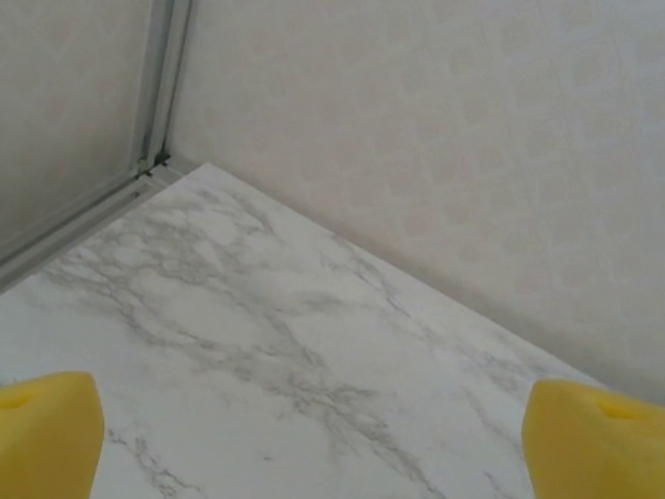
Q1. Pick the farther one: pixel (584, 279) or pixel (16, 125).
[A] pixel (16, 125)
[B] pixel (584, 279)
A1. [B] pixel (584, 279)

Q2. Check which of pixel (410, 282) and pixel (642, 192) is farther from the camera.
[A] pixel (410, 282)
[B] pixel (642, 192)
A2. [A] pixel (410, 282)

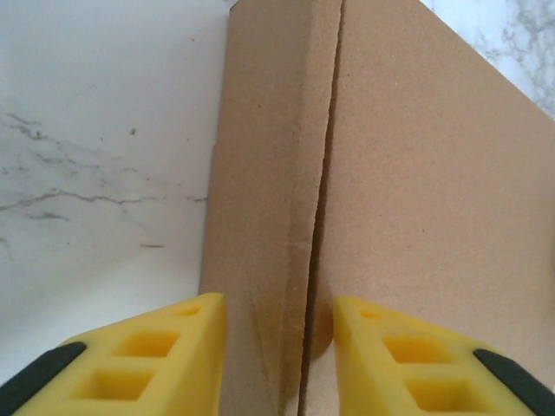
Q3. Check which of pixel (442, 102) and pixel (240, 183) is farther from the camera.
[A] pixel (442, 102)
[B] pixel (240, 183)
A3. [A] pixel (442, 102)

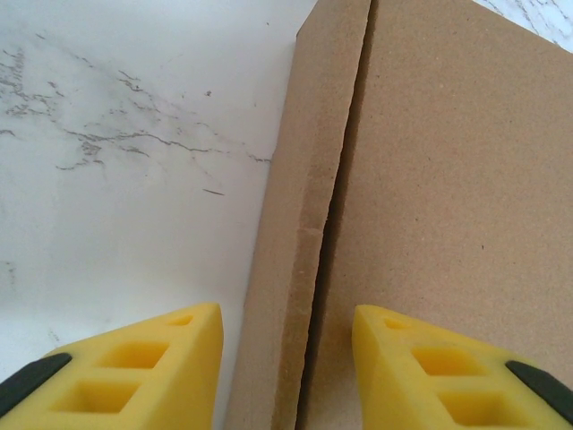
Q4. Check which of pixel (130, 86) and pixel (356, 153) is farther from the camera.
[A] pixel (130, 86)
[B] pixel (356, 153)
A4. [A] pixel (130, 86)

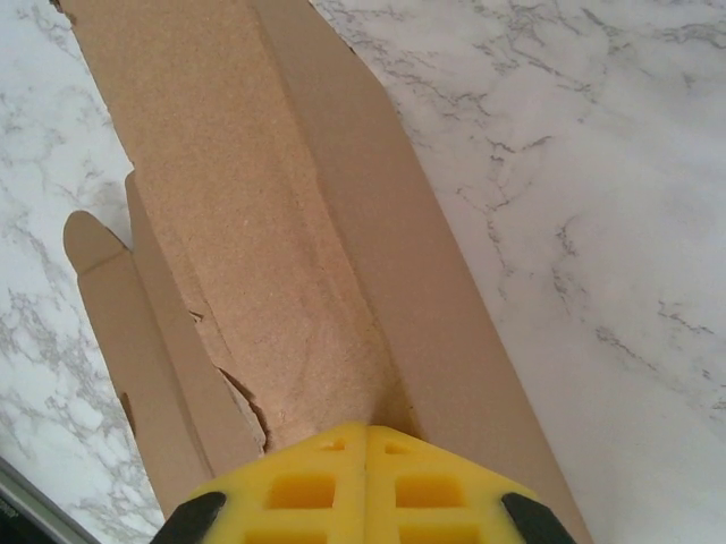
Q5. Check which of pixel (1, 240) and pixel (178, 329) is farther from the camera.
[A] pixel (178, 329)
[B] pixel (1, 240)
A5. [B] pixel (1, 240)

